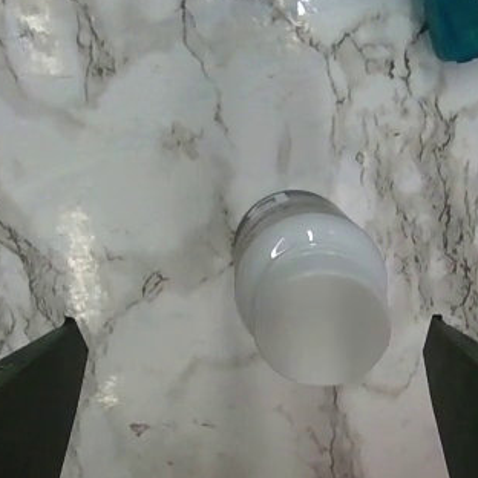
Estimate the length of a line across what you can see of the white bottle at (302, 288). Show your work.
True span ~ 4.6 cm
Edge pixels: (237, 293), (386, 282)
Span in pixels = sqrt((386 - 237)**2 + (293 - 282)**2) = 149 px
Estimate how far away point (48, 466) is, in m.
0.126
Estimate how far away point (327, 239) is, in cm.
17.9
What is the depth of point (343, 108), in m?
0.245
